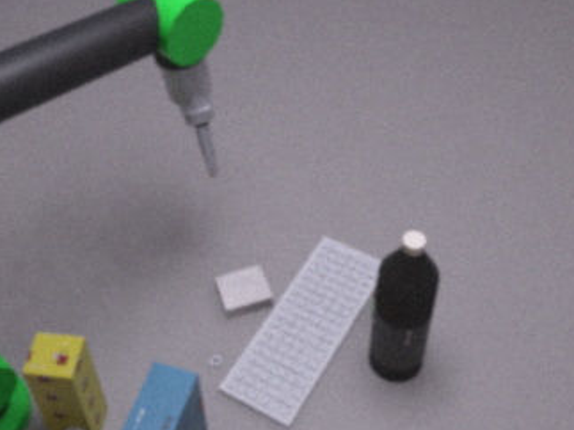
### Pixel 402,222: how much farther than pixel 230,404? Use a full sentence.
The distance from the camera to pixel 402,222 exceeds that to pixel 230,404 by 0.24 metres.

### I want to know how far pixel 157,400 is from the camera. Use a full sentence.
Pixel 157,400 appears at a camera distance of 1.12 metres.

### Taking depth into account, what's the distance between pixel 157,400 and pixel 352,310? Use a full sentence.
Going straight from pixel 157,400 to pixel 352,310 covers 0.45 metres.

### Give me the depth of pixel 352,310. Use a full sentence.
Pixel 352,310 has a depth from the camera of 1.46 metres.

